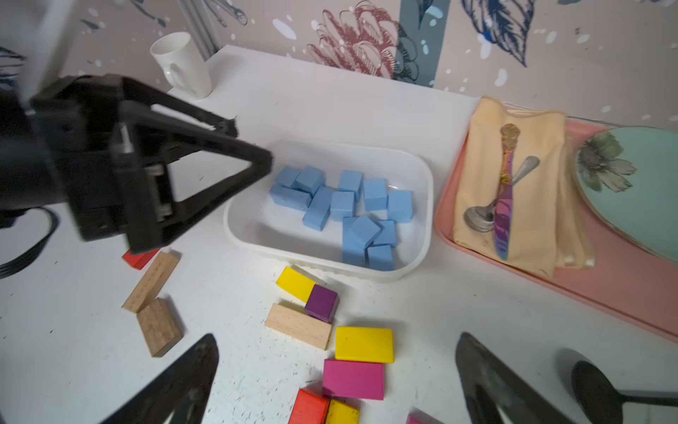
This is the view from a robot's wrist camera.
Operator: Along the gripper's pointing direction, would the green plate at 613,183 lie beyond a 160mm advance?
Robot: Yes
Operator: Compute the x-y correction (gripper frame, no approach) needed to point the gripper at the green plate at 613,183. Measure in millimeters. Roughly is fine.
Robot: 359mm to the right, then 21mm down
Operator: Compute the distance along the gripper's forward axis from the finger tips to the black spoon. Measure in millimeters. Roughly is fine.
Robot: 57mm
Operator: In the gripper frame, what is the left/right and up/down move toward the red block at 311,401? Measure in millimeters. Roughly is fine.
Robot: 24mm to the left, then 158mm down
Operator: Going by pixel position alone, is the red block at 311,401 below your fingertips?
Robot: Yes
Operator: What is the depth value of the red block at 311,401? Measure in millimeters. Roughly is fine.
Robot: 220mm
